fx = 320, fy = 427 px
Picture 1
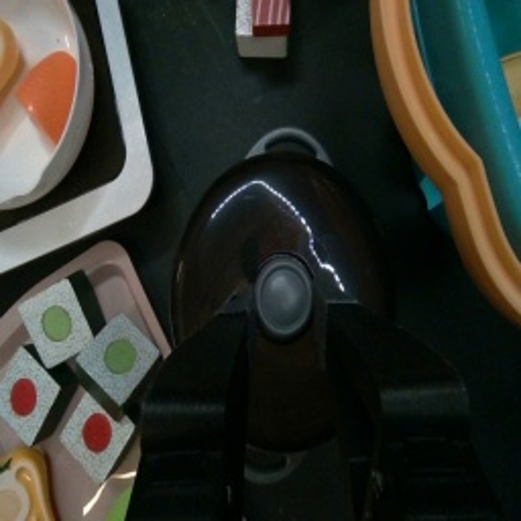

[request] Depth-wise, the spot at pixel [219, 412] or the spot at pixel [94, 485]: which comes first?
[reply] spot at pixel [219, 412]
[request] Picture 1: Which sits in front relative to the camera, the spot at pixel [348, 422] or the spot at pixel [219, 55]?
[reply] spot at pixel [348, 422]
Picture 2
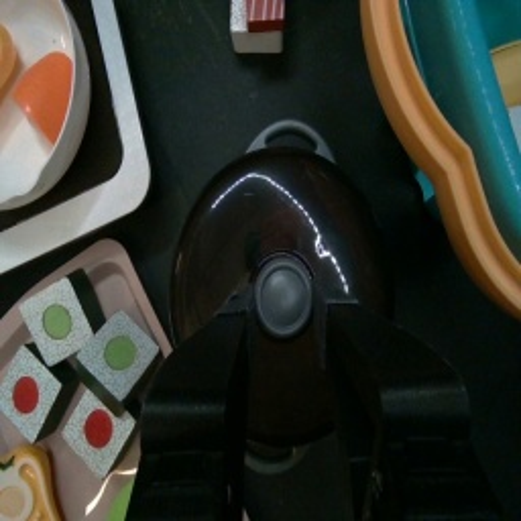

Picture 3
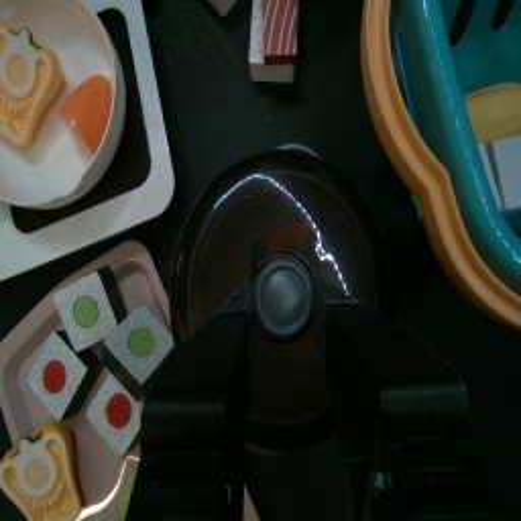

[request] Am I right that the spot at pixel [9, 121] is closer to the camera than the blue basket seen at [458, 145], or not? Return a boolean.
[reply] false
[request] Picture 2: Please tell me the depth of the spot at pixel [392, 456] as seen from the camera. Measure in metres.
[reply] 0.070
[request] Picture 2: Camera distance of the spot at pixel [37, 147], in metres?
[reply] 0.213
